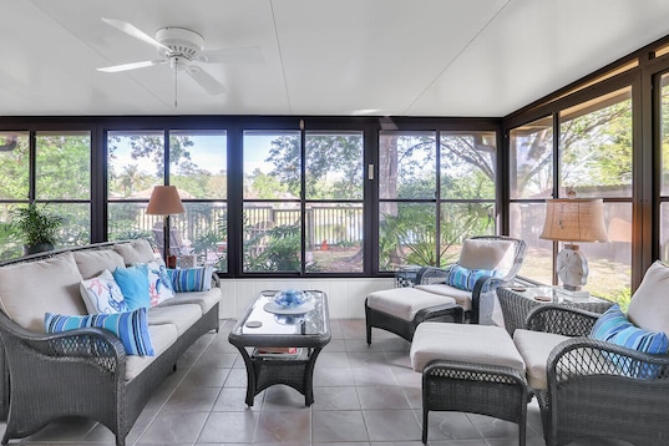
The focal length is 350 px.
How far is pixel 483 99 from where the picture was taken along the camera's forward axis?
149 inches

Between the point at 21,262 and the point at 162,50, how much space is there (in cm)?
168

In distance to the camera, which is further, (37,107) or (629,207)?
(37,107)

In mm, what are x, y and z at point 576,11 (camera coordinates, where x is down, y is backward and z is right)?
(-1243, -2091, 1414)

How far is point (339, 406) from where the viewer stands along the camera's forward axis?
2.44 m

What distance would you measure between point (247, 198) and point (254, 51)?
2418 mm

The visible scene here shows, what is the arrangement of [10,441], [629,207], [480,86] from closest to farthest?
[10,441] → [629,207] → [480,86]

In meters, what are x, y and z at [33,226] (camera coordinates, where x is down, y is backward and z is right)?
(0.03, -3.80, -3.38)

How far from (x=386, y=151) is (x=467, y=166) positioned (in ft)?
3.47

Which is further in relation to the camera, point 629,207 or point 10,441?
point 629,207

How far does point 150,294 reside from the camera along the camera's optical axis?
2980 millimetres

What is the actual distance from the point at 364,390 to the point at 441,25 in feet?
8.41

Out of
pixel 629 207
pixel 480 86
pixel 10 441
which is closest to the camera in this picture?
pixel 10 441

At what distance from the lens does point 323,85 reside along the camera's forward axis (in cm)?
325

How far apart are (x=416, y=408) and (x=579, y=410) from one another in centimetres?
94

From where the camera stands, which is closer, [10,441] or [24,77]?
[10,441]

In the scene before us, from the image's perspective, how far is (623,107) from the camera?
290cm

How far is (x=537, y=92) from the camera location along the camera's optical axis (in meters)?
3.60

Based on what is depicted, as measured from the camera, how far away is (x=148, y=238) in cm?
428

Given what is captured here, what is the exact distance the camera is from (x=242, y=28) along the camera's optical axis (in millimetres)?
2150

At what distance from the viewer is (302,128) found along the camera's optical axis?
4.36 m

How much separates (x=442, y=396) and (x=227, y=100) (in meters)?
3.30

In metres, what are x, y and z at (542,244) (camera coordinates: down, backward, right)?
(0.23, -3.96, 2.26)
